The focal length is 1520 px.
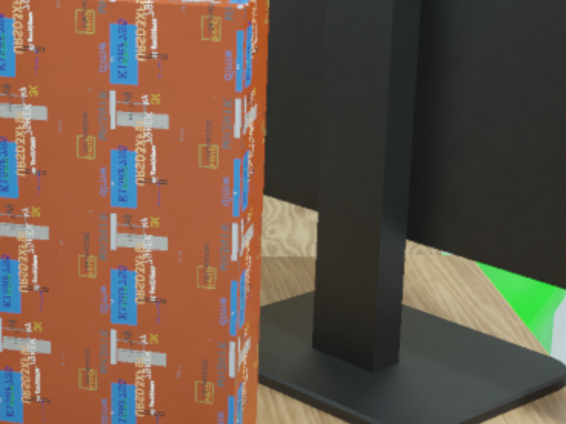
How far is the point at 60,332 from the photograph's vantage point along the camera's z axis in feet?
2.285

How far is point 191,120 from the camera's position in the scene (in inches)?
25.85

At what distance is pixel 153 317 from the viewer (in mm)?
686

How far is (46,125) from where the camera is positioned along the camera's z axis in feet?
2.196

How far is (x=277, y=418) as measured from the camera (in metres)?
0.934

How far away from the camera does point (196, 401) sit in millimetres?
694

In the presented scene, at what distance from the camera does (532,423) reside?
94.2 cm
